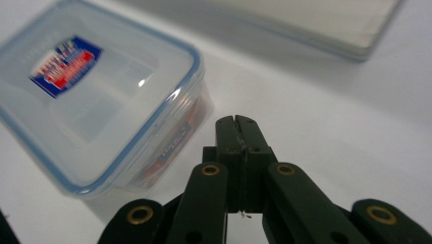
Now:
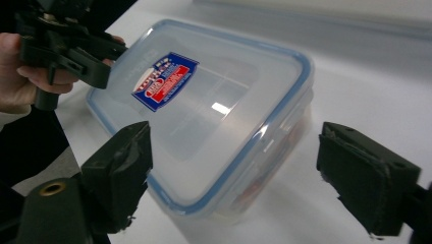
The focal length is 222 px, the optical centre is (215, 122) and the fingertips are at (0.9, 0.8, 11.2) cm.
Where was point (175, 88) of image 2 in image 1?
[79, 75]
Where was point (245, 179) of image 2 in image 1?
[139, 158]
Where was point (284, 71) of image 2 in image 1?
[179, 63]
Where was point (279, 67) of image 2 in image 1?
[175, 59]
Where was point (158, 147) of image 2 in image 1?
[61, 133]
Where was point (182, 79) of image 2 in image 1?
[86, 66]
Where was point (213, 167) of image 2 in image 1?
[111, 149]
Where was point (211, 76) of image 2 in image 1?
[115, 64]
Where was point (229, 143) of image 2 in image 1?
[126, 128]
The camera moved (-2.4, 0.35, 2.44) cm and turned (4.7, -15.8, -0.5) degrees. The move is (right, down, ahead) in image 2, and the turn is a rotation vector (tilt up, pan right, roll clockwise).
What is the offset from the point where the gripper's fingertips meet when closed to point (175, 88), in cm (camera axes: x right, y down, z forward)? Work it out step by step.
Same point in image 1: (79, 75)
Lens distortion: small, but the parallax is too slight for a reliable depth
Depth by eye ≈ 16.8 cm
Right of the camera = (x - centre x) · depth / focal length = (175 - 215) · 16.8 / 222 = -3.0 cm
Down from the camera = (y - centre y) · depth / focal length = (88 - 122) · 16.8 / 222 = -2.6 cm
From the fingertips = (right, down, depth) - fingertips = (-3.0, -2.6, 16.8) - (0.9, 0.8, 11.2) = (-3.9, -3.4, 5.6) cm
Between the fingers? no
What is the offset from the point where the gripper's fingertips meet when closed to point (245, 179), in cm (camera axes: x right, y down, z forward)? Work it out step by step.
Same point in image 1: (139, 158)
Lens distortion: small
With the camera's turn undone = (139, 158) rotated by (-4.7, 15.8, 0.5) degrees = (202, 174)
Parallax in x = 202 - 245 = -43 px
Pixels from centre = 202 - 215 = -13 px
Depth = (focal length · move right - pixels from centre · move ahead) / parallax = (222 · (-2.4) - (-13) · 2.44) / (-43) = (-532.8 - (-31.72)) / (-43) = -501.08 / (-43) = 11.7 cm
Right of the camera = (x - centre x) · depth / focal length = (245 - 215) · 11.7 / 222 = 1.6 cm
Down from the camera = (y - centre y) · depth / focal length = (179 - 122) · 11.7 / 222 = 3.0 cm
From the fingertips = (right, down, depth) - fingertips = (1.6, 3.0, 11.7) - (0.9, 0.8, 11.2) = (0.7, 2.2, 0.5) cm
Between the fingers? no
